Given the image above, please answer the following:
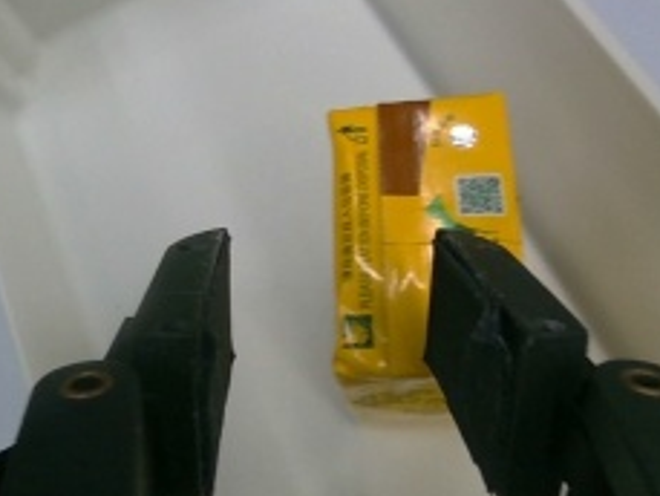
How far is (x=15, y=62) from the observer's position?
28.1cm

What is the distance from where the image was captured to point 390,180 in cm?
16.7

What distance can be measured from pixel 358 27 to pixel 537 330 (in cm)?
23.6

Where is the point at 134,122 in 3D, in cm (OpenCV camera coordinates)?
(-8.8, -5.6, 27.8)

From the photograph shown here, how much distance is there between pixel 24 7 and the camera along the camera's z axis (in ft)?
0.91

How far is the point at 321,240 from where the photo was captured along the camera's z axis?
24.8cm

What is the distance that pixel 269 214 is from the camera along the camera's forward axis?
25.5 centimetres

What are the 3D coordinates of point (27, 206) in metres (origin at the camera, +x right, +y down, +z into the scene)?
(-0.129, -0.018, 0.260)

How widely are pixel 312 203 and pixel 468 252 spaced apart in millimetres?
162

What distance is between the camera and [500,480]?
8.2cm

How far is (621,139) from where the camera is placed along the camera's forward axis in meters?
0.18

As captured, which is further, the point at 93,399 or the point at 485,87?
the point at 485,87

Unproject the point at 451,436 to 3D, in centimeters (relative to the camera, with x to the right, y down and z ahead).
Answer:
(4.1, 6.5, 21.6)

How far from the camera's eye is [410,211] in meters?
0.16

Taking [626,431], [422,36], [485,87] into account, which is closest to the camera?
[626,431]

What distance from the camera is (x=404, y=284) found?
15.7 centimetres

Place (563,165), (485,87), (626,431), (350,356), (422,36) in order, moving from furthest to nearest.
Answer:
(422,36) > (485,87) > (563,165) > (350,356) > (626,431)

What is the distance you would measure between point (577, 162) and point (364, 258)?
0.09 meters

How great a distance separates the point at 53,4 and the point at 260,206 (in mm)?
139

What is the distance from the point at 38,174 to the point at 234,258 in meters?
0.10

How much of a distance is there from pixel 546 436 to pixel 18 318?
20.2 centimetres

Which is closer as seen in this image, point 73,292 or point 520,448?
point 520,448

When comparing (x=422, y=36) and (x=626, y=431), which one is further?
(x=422, y=36)
